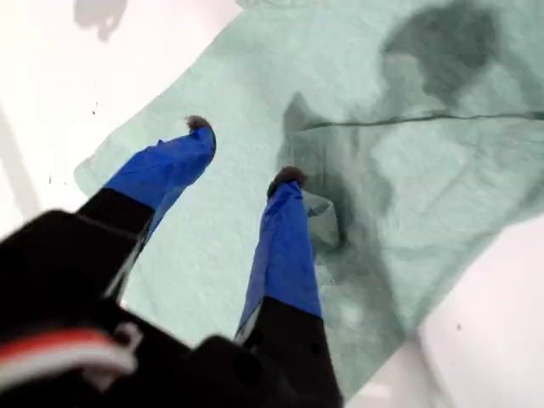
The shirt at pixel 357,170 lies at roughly 24.9 centimeters from the camera.
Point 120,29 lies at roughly 33.3 centimeters from the camera.
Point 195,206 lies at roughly 31.9 centimeters from the camera.
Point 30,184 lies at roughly 41.1 centimeters from the camera.
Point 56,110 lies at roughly 38.1 centimeters from the camera.
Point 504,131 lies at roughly 21.6 centimeters from the camera.
